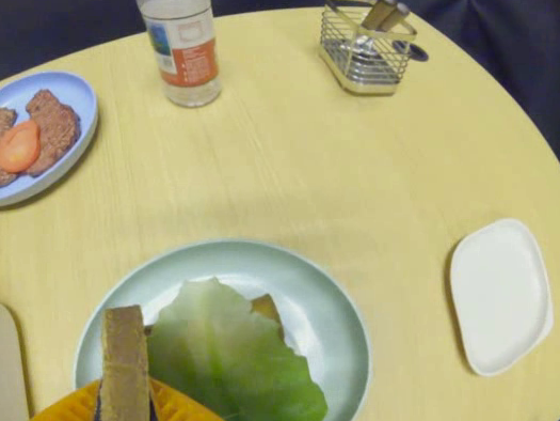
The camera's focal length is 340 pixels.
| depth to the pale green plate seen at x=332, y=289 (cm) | 23.9 |
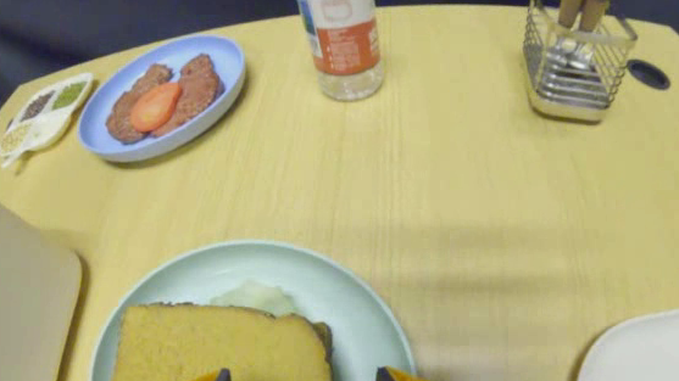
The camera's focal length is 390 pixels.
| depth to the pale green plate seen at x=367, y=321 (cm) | 21.0 |
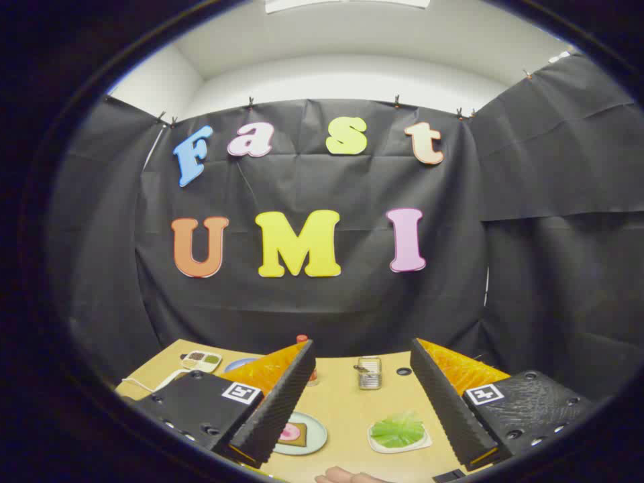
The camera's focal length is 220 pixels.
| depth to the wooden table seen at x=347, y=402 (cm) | 45.1 |
